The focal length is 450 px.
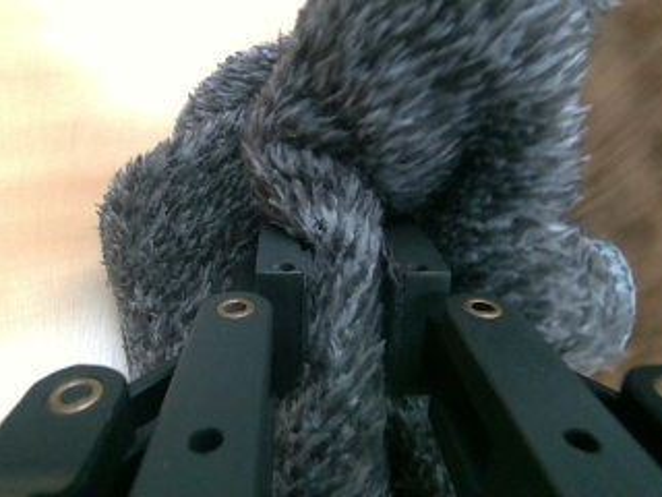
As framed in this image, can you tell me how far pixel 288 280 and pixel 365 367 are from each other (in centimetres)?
2.1

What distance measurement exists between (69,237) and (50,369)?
42 mm

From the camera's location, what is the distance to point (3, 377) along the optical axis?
0.371 feet

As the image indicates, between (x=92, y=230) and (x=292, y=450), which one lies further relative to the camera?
(x=92, y=230)

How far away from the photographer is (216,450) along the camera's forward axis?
50 millimetres

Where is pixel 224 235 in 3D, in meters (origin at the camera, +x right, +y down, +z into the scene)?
(-0.025, -0.003, 0.103)

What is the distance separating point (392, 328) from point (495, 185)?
3.7cm

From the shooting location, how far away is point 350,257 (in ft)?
0.287

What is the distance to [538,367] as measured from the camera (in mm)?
65

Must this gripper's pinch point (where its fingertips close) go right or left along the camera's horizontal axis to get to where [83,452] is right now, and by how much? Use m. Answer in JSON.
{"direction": "left", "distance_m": 0.027}

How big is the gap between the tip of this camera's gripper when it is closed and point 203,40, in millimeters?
137

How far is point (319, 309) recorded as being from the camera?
3.38 inches

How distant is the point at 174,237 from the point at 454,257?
64 mm

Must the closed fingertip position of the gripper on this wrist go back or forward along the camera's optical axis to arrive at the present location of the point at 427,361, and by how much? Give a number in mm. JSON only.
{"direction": "back", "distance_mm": 23}

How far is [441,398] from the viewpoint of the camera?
80 millimetres

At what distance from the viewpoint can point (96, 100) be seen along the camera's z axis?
0.164 metres

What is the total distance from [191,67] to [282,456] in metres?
0.164

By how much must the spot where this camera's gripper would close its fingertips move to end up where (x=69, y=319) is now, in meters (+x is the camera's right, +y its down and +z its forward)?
(-0.074, 0.025, 0.017)

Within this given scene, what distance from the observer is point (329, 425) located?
0.080 metres

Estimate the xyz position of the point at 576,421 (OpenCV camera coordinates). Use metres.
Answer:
(0.029, 0.021, 0.055)

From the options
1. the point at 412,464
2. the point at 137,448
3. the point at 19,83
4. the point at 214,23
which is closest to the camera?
the point at 137,448

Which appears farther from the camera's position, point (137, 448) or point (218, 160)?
point (218, 160)

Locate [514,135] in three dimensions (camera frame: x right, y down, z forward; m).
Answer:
(0.035, -0.022, 0.089)

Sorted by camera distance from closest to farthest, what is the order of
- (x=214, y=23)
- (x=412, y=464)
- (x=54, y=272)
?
(x=412, y=464) → (x=54, y=272) → (x=214, y=23)

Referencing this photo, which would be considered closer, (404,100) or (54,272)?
(404,100)

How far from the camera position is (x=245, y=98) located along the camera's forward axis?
113mm
